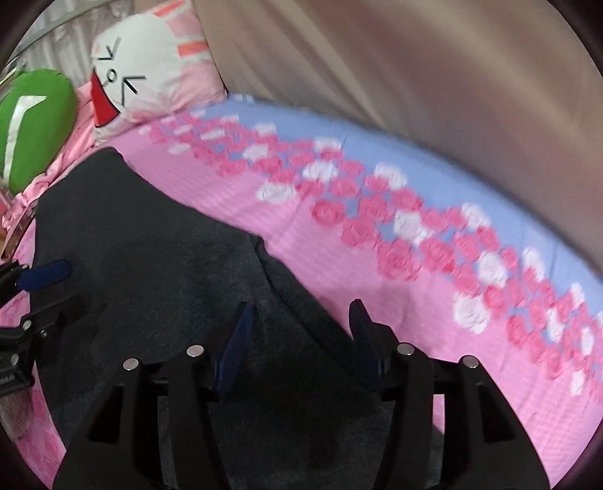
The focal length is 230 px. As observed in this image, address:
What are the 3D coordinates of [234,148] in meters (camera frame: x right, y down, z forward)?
(-0.083, -0.125, 0.269)

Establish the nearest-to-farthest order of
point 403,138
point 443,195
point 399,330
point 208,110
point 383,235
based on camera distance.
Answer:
point 399,330
point 383,235
point 443,195
point 403,138
point 208,110

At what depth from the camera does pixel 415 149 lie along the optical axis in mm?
264

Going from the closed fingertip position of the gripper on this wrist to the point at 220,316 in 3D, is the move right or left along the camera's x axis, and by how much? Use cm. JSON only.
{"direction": "left", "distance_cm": 4.7}

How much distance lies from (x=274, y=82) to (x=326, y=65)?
138mm

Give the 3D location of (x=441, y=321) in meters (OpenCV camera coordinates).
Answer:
(0.092, 0.048, 0.127)

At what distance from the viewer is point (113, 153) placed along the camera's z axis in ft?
0.718

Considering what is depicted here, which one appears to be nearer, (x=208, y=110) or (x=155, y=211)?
(x=155, y=211)

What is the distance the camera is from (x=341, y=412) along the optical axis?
9.4cm

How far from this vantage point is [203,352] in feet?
0.237

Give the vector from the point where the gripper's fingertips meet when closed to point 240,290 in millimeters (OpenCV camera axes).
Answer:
(-37, -11, 5)

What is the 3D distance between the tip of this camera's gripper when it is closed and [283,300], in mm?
12

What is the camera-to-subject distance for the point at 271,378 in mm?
104

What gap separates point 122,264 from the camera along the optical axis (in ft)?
0.462

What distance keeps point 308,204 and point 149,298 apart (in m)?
0.144

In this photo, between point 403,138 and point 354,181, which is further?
point 403,138

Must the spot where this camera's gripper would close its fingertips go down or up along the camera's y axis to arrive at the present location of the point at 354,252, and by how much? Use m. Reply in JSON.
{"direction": "up", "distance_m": 0.033}

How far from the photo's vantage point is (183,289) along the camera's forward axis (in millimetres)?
133

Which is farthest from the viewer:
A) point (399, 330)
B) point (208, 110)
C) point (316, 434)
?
point (208, 110)

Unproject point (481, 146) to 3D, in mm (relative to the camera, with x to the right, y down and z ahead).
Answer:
(209, -117, 191)

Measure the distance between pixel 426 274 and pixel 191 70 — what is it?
567mm

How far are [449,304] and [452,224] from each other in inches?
3.31

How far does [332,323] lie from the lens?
0.123m

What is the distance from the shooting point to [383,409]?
0.092 m

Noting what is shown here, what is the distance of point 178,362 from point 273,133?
0.296 meters

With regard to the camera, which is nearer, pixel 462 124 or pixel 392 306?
pixel 392 306

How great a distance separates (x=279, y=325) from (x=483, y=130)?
0.902ft
